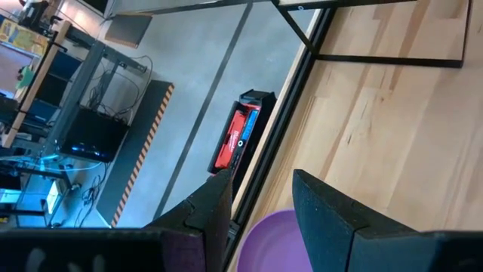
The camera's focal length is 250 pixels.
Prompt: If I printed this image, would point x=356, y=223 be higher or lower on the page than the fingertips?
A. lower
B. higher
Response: A.

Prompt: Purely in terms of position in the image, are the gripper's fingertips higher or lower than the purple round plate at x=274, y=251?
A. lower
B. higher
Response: B.

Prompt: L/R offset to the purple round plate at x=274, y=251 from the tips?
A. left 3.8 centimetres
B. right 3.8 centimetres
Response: B.

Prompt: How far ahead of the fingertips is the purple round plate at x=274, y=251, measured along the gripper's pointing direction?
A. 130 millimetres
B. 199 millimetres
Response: B.

